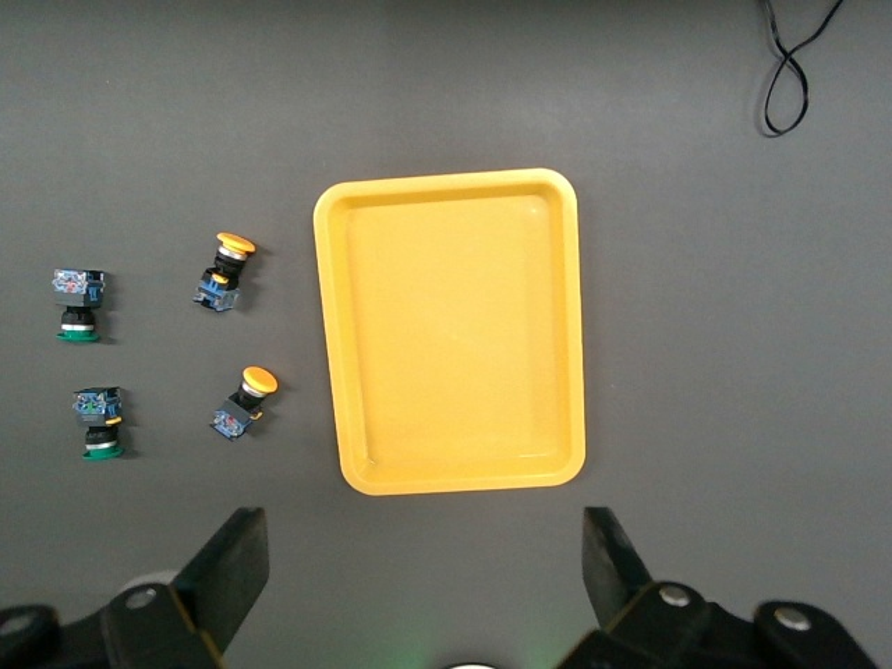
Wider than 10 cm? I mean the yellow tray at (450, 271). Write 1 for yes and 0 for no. 1
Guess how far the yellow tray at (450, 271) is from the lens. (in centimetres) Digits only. 57.6
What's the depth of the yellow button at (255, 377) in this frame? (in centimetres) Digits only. 58.0
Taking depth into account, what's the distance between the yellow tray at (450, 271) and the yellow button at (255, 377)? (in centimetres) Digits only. 23.9
